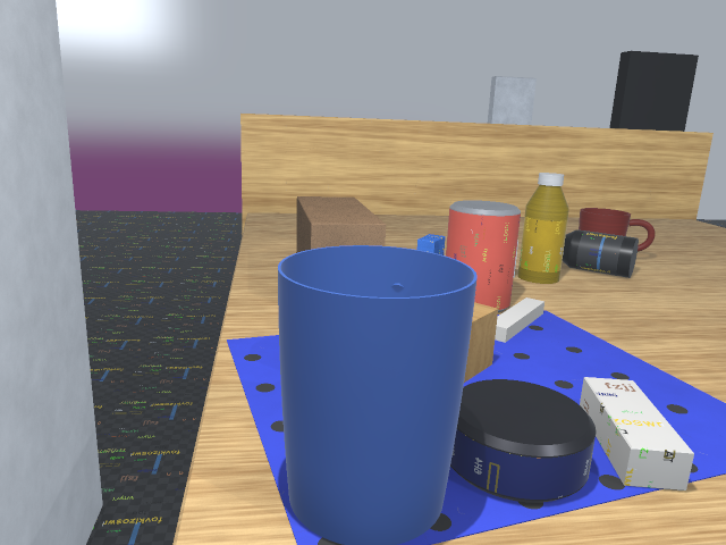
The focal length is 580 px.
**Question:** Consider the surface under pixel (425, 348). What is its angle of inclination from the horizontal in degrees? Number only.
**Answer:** 88

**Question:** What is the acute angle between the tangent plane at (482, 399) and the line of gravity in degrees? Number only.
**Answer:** 90

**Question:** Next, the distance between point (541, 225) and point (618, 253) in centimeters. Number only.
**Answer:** 13

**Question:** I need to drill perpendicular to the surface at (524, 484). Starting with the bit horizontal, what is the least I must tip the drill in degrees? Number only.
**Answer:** 0

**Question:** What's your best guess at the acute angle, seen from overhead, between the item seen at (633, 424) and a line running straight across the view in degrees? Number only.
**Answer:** 85

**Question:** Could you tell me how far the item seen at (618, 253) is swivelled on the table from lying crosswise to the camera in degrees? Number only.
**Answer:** 33

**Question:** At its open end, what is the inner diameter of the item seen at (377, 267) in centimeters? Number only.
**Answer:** 9

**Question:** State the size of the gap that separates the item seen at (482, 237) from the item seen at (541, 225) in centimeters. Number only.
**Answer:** 9

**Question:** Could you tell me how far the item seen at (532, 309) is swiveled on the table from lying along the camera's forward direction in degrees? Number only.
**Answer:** 35

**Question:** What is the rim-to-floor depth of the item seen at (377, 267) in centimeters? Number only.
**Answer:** 12

